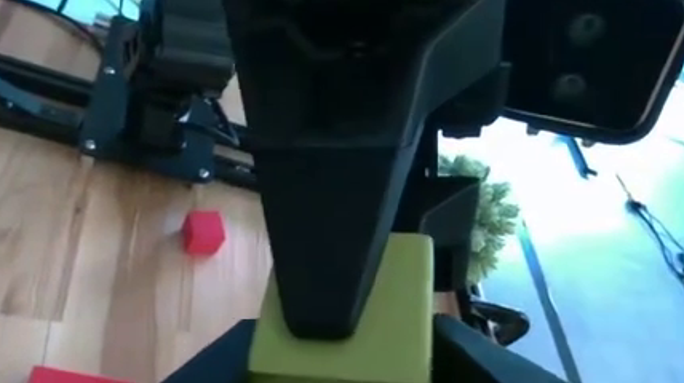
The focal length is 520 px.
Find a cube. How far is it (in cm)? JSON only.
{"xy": [202, 224], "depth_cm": 47.0}
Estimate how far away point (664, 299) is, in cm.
252.1
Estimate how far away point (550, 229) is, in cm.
242.6
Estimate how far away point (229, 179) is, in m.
0.539
